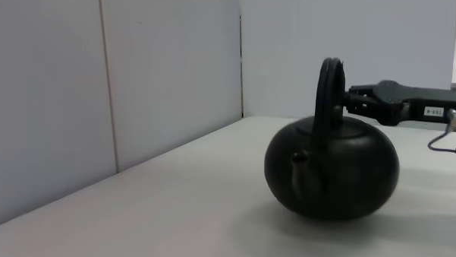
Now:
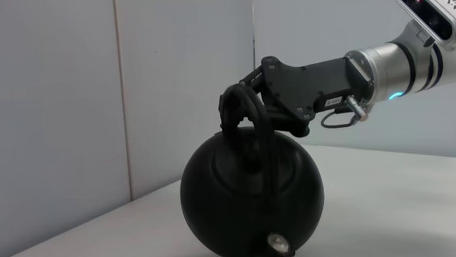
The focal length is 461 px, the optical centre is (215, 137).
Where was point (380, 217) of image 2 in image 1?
hidden
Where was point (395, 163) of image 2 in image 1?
hidden
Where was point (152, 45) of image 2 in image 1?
[136, 18]
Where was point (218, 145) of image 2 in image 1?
moved
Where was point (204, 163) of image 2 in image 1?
moved
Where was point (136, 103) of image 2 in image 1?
[120, 76]
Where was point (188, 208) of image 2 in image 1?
moved
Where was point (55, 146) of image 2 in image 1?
[38, 119]
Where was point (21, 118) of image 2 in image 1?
[4, 91]
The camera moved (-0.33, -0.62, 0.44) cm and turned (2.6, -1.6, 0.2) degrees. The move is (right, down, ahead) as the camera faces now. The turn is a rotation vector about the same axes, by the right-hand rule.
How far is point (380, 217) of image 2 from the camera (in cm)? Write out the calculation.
Same point in image 1: hidden, so can't triangulate
Estimated depth: about 56.6 cm
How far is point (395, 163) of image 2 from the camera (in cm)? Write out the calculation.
Same point in image 1: hidden, so can't triangulate
Estimated depth: about 78.9 cm
